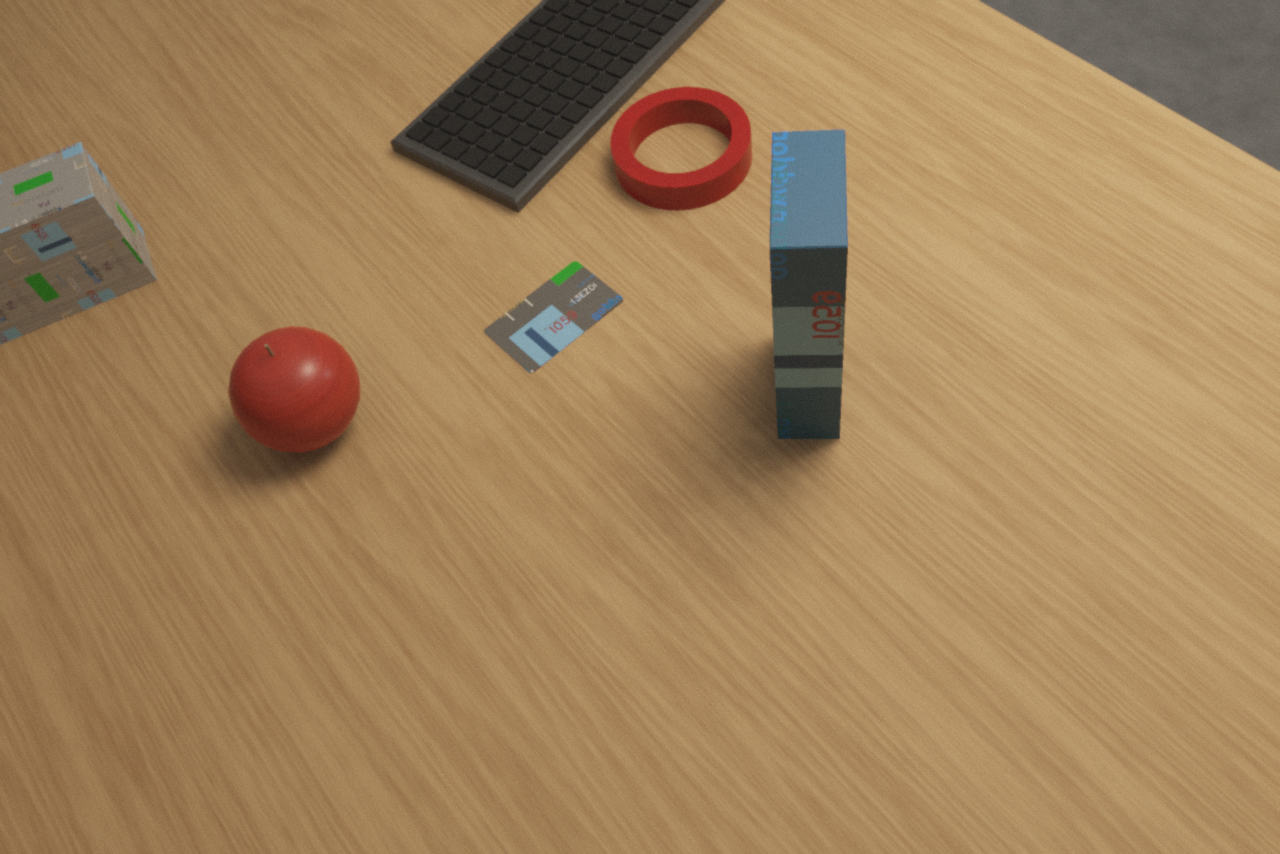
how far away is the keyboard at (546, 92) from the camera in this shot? 89.2cm
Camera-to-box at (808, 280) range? 58.5cm
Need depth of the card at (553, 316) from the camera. 79.2cm
